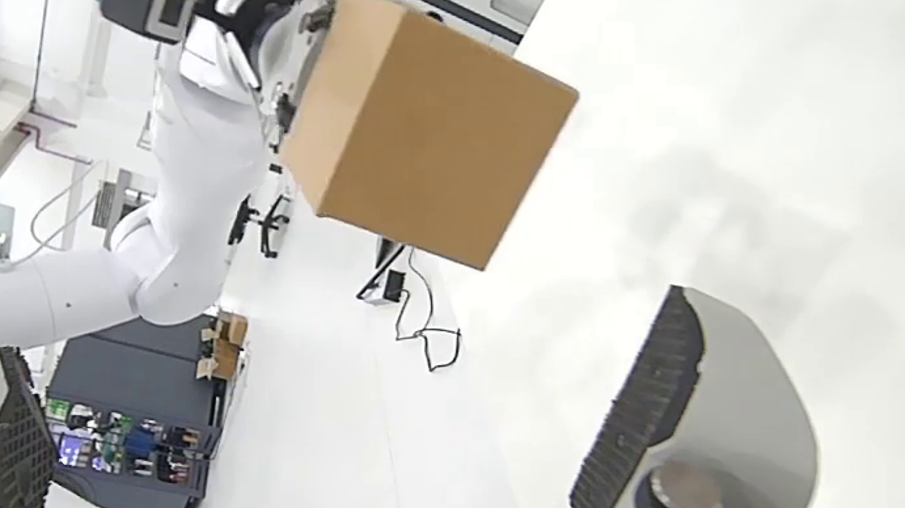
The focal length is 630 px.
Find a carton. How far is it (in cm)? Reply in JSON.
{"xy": [424, 128], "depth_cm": 23.7}
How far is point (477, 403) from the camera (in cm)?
182.3
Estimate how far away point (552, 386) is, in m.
0.503
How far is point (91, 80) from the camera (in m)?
6.143
